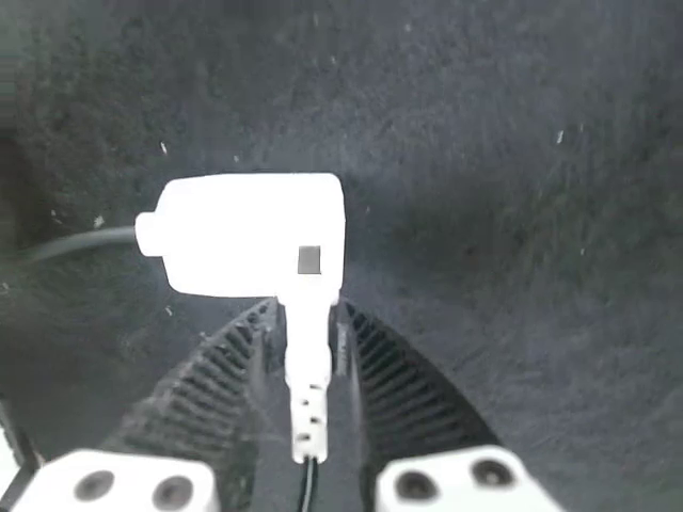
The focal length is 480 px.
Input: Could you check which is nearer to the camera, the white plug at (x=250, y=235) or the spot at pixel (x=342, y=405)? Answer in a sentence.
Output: Between the white plug at (x=250, y=235) and the spot at pixel (x=342, y=405), the one closer to the camera is the white plug at (x=250, y=235).
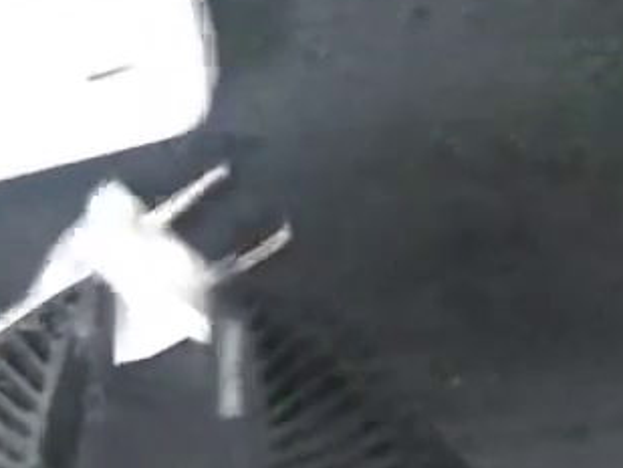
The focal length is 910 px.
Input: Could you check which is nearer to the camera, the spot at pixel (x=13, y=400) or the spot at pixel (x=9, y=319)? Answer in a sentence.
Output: Between the spot at pixel (x=13, y=400) and the spot at pixel (x=9, y=319), the one closer to the camera is the spot at pixel (x=13, y=400).
